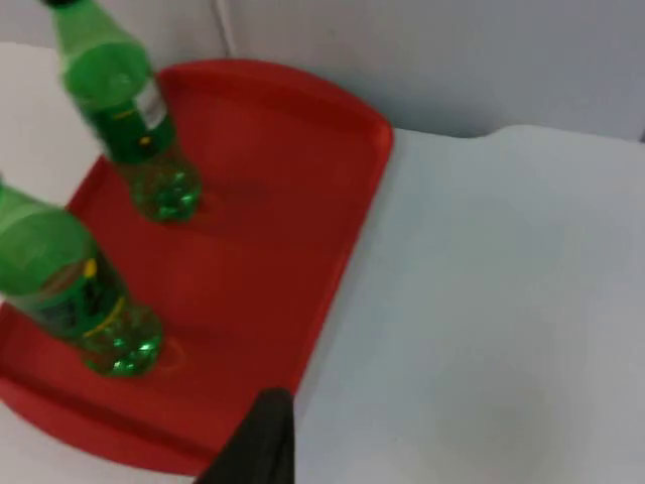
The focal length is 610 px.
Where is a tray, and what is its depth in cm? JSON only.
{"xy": [289, 153], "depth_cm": 58.4}
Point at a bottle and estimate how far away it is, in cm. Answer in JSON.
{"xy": [106, 70], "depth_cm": 40.6}
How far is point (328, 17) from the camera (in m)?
0.532
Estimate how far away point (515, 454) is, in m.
0.442
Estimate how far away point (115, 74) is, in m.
0.410
